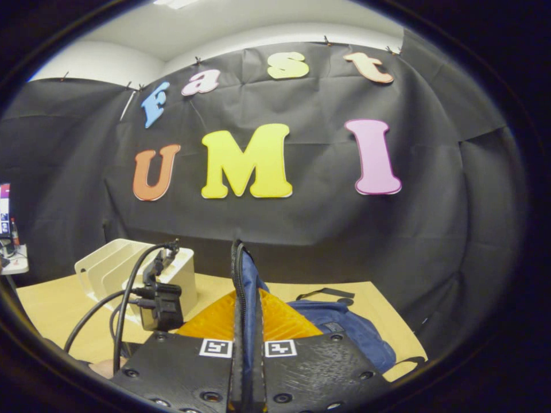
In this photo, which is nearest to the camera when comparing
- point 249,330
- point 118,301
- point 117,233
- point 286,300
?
point 249,330

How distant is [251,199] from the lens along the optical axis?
0.695 meters

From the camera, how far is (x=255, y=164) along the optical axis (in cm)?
70.5

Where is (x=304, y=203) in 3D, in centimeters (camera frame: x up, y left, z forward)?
(1.4, -10.2, 65.2)

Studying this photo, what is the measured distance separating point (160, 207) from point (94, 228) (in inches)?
20.43

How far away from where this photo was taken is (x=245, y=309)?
0.326 ft

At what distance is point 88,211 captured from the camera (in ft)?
2.178

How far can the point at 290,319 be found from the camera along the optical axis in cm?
8.8

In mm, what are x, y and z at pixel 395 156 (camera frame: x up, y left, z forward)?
(217, -450, 578)

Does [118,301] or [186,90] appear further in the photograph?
[186,90]

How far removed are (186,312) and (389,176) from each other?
81.1 cm

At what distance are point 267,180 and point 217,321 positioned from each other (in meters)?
0.634

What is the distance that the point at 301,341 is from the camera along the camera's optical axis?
0.062 m

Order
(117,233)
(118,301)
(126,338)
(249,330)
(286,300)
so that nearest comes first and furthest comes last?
1. (249,330)
2. (126,338)
3. (118,301)
4. (286,300)
5. (117,233)

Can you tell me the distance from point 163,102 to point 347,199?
3.754 feet

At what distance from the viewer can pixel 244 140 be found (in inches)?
28.46

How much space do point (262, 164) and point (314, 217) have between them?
28.8 cm

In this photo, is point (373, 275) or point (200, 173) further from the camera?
point (200, 173)

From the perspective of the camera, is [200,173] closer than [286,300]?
No

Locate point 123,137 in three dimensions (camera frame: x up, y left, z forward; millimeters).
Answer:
(551, 948, 854)

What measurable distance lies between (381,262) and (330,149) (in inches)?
19.72

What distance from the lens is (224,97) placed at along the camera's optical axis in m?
0.771

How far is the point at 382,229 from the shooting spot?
0.595 metres
